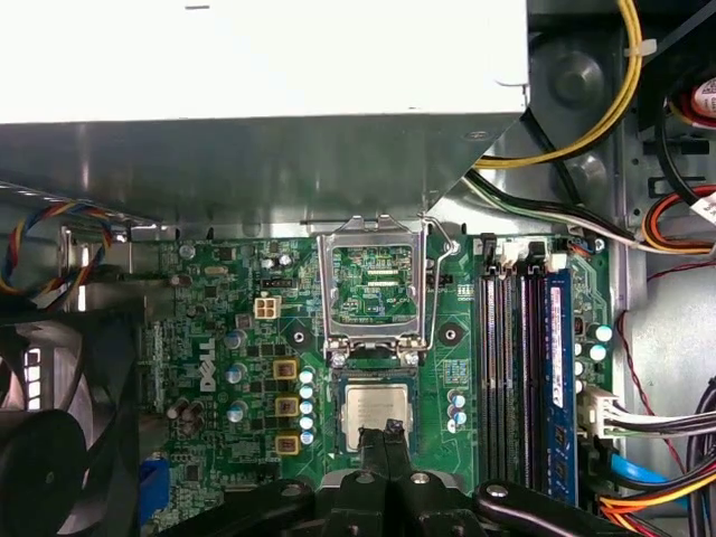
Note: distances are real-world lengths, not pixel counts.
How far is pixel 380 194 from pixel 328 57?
7.8 centimetres

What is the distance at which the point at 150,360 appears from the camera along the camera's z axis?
0.22 m

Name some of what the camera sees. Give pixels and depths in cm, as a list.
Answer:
- white logo [209, 363]: 22.1 cm
- green board [203, 314]: 22.0 cm
- cpu [375, 413]: 21.1 cm

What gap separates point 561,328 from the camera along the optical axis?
19.4 centimetres

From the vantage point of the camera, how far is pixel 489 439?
0.712ft

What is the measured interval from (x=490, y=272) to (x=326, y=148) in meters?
0.13

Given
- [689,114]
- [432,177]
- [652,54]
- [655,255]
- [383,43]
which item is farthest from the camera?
[655,255]

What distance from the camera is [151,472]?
0.685ft

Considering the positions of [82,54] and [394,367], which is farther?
[394,367]

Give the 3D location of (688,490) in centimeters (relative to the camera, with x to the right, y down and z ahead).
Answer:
(12.5, 8.2, 16.5)

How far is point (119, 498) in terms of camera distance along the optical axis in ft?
0.53

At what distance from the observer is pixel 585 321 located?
21.6cm

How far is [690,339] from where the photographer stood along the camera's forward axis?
230mm

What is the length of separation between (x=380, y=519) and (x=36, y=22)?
0.11m

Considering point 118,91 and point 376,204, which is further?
point 376,204

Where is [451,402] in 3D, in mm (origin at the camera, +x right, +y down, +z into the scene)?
(46, 63, 218)

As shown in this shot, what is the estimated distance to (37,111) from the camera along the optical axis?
3.16 inches
